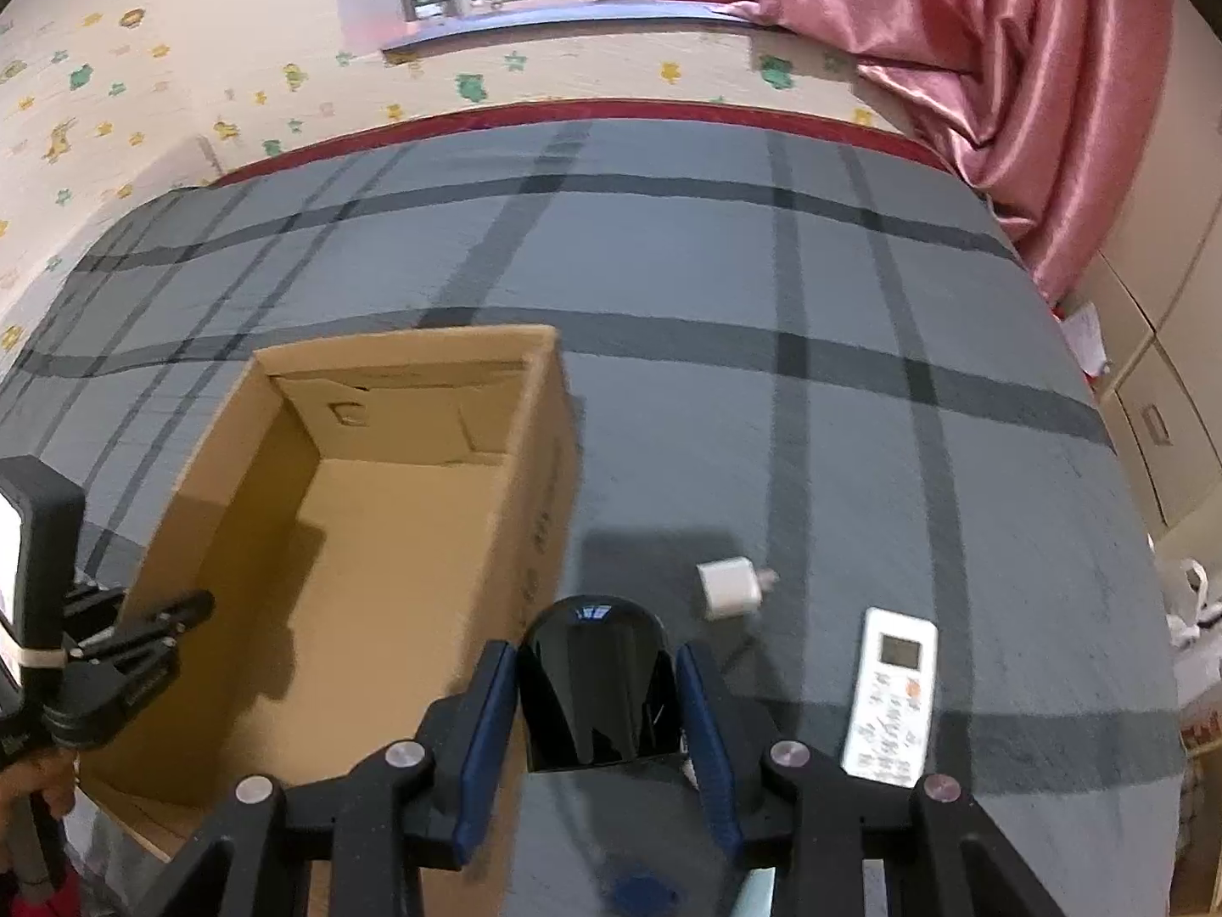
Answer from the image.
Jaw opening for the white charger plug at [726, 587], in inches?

1.3

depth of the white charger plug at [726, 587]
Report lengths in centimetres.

27.6

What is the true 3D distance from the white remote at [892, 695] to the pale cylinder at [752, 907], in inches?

5.2

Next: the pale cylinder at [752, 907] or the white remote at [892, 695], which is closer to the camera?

pale cylinder

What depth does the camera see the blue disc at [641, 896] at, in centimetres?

20.9

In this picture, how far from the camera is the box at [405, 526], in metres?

0.334

